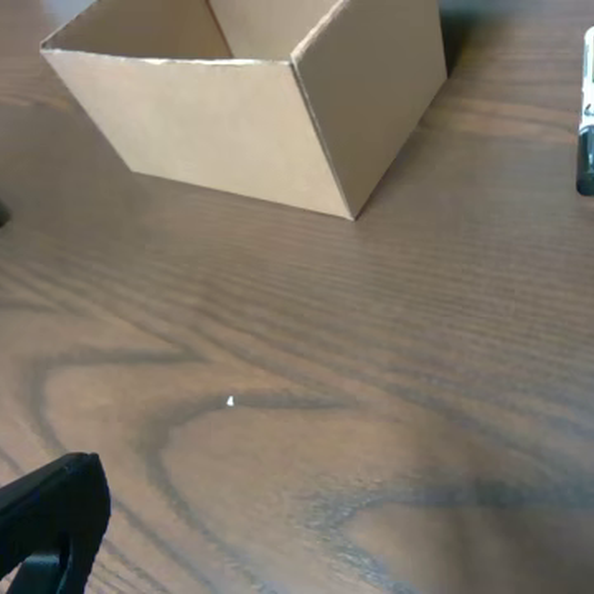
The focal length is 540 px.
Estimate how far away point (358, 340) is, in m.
0.25
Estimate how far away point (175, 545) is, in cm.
21.6
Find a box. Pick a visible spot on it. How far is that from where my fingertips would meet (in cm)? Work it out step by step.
Where the fingertips would meet: pixel (350, 491), depth ≈ 9.5 cm
Box: pixel (254, 98), depth ≈ 24.8 cm
Ahead = object depth - fingertip depth = 24.8 - 9.5 = 15.3 cm
Right of the fingertips ≈ -4.5 cm
Down from the fingertips ≈ -12.6 cm
Straight-line distance = √(ahead² + right² + down²) = √(15.3² + (-4.5)² + (-12.6)²) = 20.3 cm
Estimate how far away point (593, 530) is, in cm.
18.0
